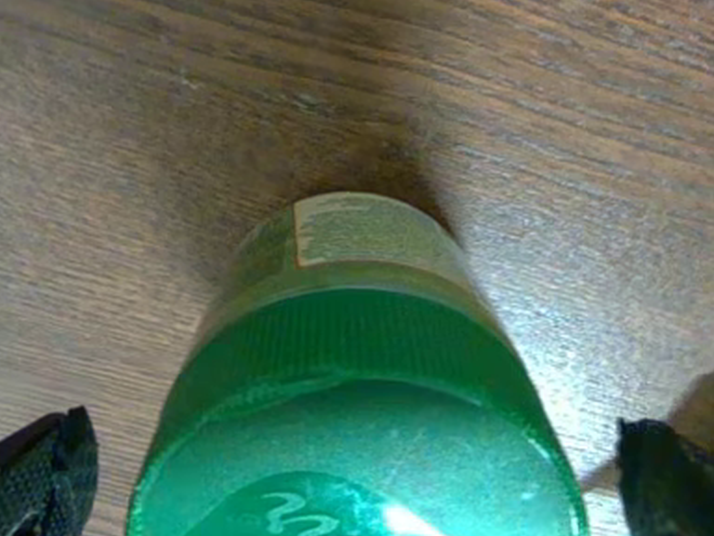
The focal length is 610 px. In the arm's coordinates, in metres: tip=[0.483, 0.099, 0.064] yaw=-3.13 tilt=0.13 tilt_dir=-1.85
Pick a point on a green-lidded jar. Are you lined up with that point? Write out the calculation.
Green-lidded jar: pixel (354, 428)
Where the gripper would land: (342, 452)
Offset right in the image: about 0.001 m
Offset up in the image: about 0.017 m
Image right, in the arm's axes = (cos(yaw), sin(yaw)) = (cos(-3.13), sin(-3.13)) = (-1.000, -0.012)
Image up, in the arm's axes = (-sin(yaw), cos(yaw)) = (0.012, -1.000)
Move = offset right * image right + offset up * image up = 0.001 * (-1.000, -0.012) + 0.017 * (0.012, -1.000) = (-0.001, -0.017) m
Goal = tip + move = (0.483, 0.099) + (-0.001, -0.017) = (0.482, 0.082) m
Length of the move = sqrt((-0.001)^2 + (-0.017)^2) = 0.017 m
Lined up (within 0.02 m)? 0.017 < 0.02, so yes
